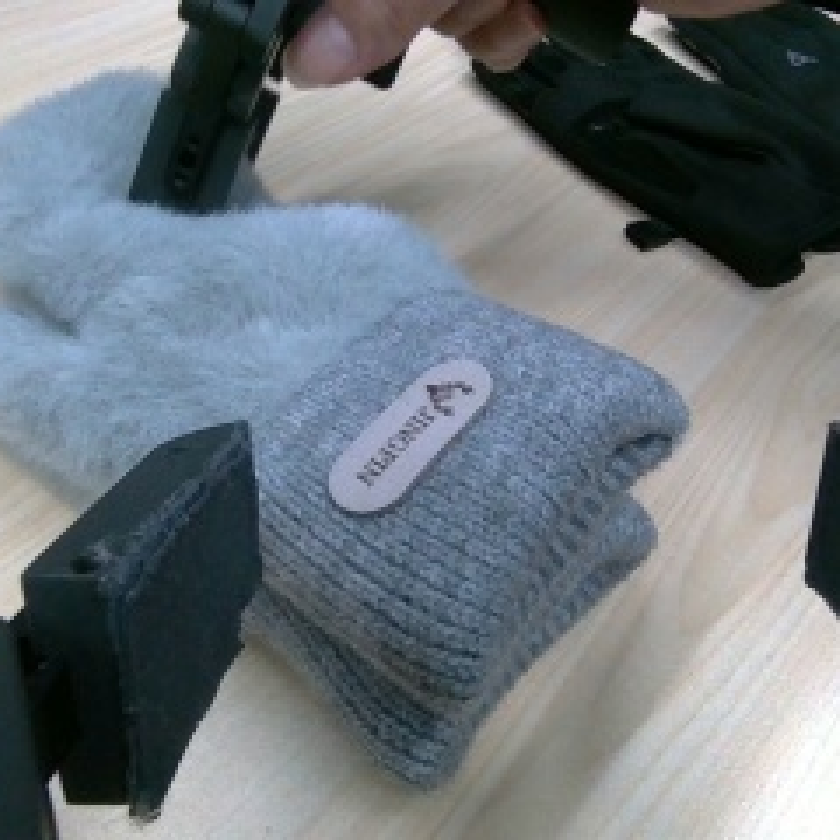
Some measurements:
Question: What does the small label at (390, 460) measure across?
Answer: 1.2 cm.

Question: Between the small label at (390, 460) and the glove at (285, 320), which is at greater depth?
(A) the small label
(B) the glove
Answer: (B)

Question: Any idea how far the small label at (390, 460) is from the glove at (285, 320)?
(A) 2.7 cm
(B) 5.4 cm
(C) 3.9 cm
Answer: (B)

